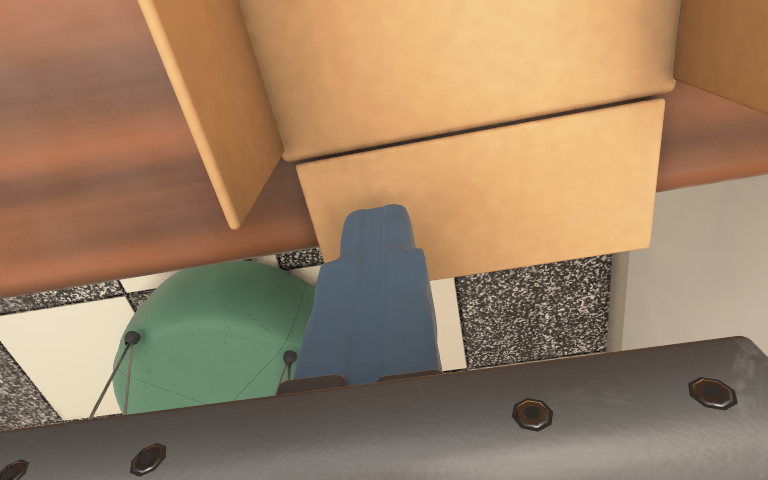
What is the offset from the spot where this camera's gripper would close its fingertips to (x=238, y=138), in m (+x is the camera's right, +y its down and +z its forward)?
(-0.038, -0.025, -0.027)

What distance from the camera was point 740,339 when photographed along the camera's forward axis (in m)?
0.060

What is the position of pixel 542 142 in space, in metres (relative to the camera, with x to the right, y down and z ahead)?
(0.056, -0.034, 0.164)

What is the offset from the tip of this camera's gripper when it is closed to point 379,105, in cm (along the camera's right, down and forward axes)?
(-0.1, -4.4, 0.9)

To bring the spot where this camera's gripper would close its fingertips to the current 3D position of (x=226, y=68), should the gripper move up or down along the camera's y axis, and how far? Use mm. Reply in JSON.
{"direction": "up", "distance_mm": 44}

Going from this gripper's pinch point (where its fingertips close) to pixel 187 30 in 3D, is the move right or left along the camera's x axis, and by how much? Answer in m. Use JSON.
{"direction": "left", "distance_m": 0.044}

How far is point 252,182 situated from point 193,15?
0.142 ft

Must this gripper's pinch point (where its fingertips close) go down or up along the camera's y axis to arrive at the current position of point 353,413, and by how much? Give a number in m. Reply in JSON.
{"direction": "down", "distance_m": 0.025}

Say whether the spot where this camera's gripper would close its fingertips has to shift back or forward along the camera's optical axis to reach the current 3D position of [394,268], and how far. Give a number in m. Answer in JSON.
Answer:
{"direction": "back", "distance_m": 0.040}

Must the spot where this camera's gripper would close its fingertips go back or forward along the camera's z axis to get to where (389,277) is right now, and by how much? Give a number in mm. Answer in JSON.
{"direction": "back", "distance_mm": 42}

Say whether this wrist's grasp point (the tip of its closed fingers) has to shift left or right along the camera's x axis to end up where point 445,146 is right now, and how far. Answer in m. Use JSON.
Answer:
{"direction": "right", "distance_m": 0.023}

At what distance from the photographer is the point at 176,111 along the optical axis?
0.554 ft

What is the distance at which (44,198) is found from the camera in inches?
7.36

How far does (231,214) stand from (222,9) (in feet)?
0.196

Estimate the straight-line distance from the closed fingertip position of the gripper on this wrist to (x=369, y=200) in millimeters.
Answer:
27

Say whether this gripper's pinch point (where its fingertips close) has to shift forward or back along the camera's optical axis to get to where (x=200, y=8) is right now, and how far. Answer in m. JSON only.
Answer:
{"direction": "back", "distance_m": 0.038}

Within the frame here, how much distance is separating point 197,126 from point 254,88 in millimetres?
47

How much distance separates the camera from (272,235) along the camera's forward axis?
0.638 feet

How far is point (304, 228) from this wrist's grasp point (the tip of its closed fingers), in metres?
0.051

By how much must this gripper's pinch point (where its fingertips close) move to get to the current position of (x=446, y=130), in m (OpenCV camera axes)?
(0.023, -0.037, 0.013)
